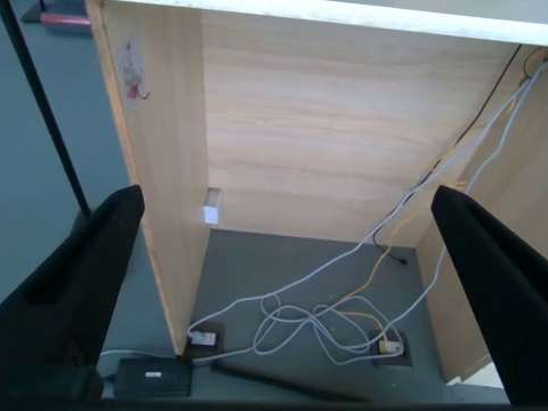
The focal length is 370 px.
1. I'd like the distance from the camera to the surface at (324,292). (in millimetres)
1234 millimetres
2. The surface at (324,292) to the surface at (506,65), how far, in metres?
0.783 metres
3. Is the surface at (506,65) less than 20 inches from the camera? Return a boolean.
False
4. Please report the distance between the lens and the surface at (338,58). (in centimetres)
88.7 centimetres
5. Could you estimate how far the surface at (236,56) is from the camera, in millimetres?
890 millimetres
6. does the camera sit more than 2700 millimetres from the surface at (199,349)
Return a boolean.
False
